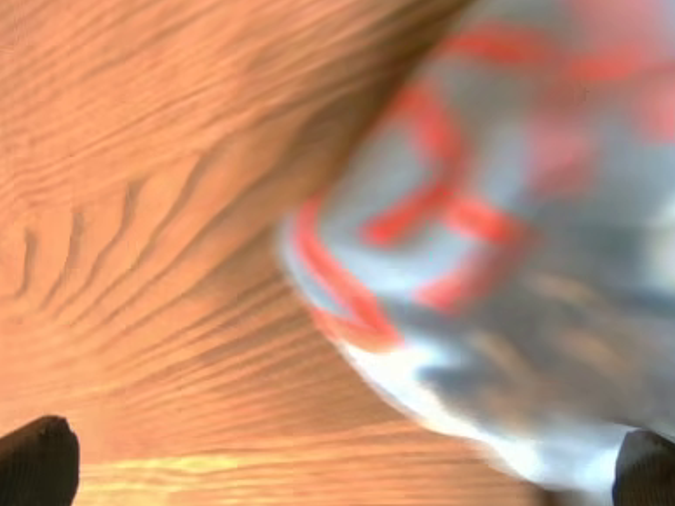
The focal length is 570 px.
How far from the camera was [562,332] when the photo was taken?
0.171 metres

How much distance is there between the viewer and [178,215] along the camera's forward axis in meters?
0.199

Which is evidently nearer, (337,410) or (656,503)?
(656,503)

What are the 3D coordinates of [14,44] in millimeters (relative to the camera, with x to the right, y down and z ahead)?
(-107, -69, 189)

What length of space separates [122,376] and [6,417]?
3.96 inches

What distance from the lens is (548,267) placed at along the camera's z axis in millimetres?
163

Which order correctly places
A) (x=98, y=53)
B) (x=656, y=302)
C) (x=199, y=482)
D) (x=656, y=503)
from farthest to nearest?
(x=199, y=482), (x=98, y=53), (x=656, y=302), (x=656, y=503)

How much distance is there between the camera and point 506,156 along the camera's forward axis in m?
0.152

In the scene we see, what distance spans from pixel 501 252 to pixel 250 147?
8.3 centimetres

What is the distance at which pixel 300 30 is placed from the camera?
155 millimetres

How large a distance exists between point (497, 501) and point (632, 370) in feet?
0.258

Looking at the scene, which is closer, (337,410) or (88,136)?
(88,136)

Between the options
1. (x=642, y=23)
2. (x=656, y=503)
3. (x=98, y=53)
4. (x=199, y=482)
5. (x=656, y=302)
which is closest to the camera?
(x=656, y=503)

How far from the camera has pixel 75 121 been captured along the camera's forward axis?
7.70 inches

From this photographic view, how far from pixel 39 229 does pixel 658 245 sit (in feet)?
0.717

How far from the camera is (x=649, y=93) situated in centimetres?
13.4

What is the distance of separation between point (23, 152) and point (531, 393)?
0.655 feet

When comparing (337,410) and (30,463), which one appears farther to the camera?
(337,410)

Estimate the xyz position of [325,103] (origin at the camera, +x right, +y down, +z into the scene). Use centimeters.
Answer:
(-0.3, -4.3, 16.2)

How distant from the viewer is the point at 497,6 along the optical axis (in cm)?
13.6

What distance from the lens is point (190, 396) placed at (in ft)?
0.799

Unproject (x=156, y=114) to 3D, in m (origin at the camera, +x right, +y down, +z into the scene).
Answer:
(-0.058, -0.045, 0.183)

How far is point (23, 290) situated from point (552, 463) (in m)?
0.225
